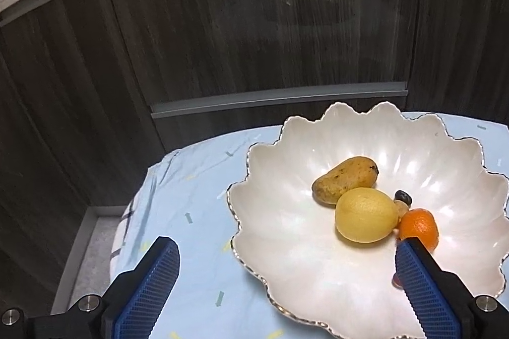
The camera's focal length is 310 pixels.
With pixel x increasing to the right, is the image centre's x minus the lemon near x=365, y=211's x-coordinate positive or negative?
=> negative
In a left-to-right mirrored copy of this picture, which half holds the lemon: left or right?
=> left
